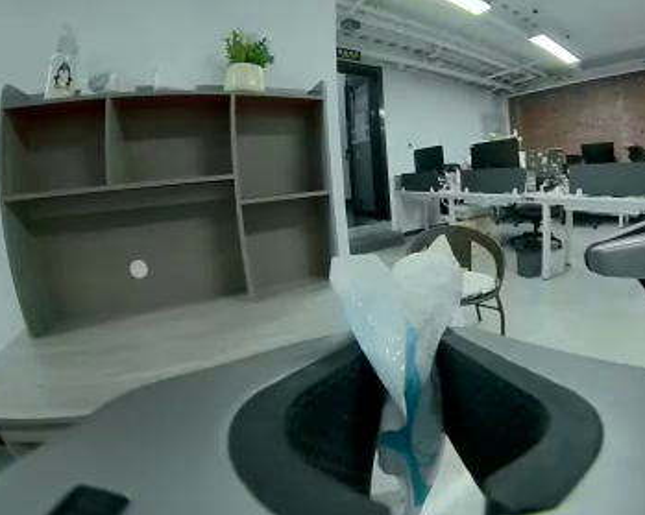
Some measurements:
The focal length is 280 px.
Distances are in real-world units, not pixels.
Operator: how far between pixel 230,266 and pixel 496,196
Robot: That's roughly 2.42 metres.
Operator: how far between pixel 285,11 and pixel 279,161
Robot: That's roughly 0.51 metres.
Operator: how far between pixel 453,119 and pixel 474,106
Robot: That's roughly 0.69 metres.
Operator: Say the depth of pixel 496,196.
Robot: The depth is 2.26 metres.
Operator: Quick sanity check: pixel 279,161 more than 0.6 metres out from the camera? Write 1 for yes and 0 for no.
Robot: 1
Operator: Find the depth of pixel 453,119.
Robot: About 4.03 metres from the camera.
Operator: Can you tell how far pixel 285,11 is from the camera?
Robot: That's 0.73 metres.
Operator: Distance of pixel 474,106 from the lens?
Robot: 4.12 metres from the camera.
